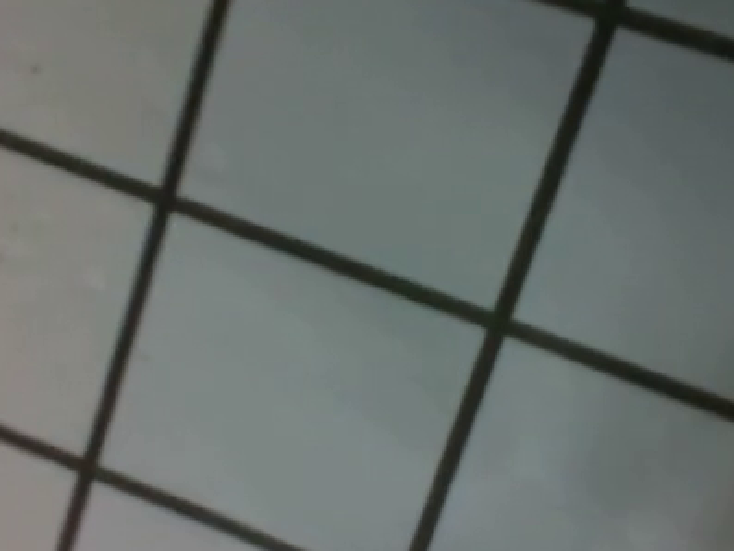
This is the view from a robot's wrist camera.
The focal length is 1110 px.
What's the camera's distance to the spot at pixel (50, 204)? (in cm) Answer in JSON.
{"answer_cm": 18.1}

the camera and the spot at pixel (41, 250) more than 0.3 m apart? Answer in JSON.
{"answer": false}

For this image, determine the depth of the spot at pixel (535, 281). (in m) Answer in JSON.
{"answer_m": 0.164}

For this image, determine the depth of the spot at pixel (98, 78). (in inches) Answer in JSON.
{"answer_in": 7.0}

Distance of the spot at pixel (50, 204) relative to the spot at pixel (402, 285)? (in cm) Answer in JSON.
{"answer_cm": 5.8}

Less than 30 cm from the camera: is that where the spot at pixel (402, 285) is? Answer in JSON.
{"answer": true}

